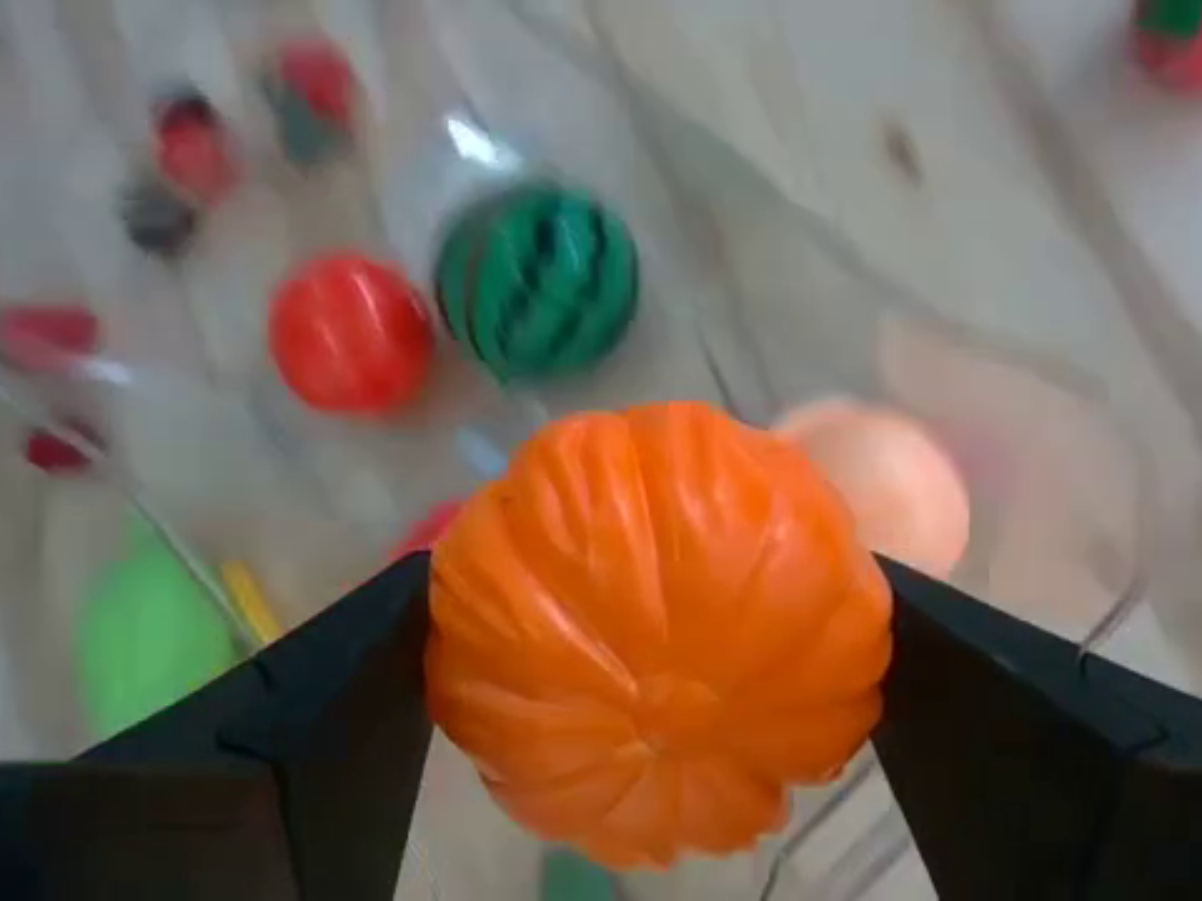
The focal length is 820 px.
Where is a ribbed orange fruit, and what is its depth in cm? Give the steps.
Position in the image: (659, 624)
Endpoints: (487, 787), (824, 477)
Apparent span = √((824 - 487)² + (787 - 477)²) = 458 px
Real span ≈ 4.8 cm
Depth = focal length × real span / apparent span = 820 × 4.8 / 458 = 8.6 cm
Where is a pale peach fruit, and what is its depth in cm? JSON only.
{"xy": [887, 496], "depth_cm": 20.8}
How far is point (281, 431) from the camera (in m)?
0.305
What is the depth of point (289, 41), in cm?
32.9
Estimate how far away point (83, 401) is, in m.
0.328
